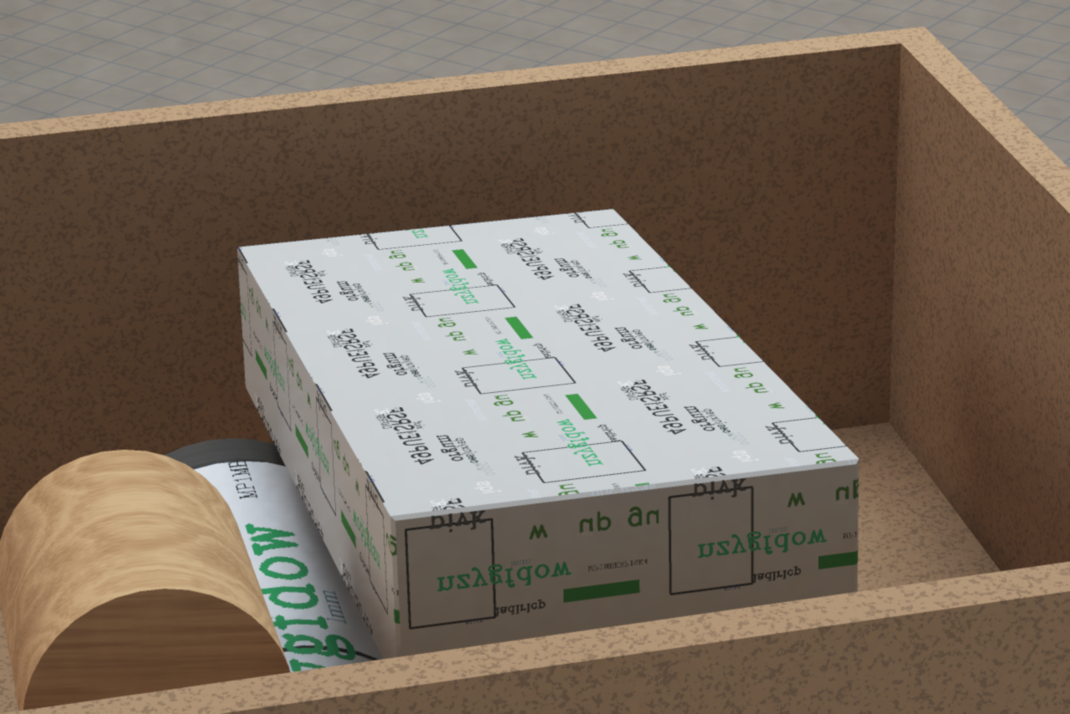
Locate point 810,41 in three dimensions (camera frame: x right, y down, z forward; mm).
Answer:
(76, -87, 874)

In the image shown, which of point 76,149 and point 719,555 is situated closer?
point 719,555

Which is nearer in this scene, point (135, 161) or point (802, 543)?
point (802, 543)

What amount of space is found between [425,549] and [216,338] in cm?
23.8

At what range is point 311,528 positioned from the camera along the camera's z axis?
28.87 inches

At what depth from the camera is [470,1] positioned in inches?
140.32

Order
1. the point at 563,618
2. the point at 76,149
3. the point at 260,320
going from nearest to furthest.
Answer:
the point at 563,618 < the point at 260,320 < the point at 76,149

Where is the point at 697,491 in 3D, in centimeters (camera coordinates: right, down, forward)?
(3.3, 2.7, 64.7)

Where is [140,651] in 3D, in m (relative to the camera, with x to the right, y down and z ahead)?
(-0.075, 0.056, 0.606)

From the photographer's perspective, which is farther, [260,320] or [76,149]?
[76,149]

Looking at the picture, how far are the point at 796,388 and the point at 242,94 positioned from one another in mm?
2457

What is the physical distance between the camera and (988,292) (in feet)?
2.714

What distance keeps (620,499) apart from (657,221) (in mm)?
244

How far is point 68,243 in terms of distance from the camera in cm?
83.9

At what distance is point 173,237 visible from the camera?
2.773ft

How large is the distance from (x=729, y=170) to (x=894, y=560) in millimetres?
117

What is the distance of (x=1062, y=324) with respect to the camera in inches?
30.63

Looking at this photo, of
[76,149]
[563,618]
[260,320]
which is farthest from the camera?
[76,149]

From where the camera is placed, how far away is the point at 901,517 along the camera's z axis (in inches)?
34.32

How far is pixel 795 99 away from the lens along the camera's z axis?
2.858 ft

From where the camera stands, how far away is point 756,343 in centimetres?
90.1

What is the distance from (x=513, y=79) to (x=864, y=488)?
5.99 inches

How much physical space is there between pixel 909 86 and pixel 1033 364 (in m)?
0.104
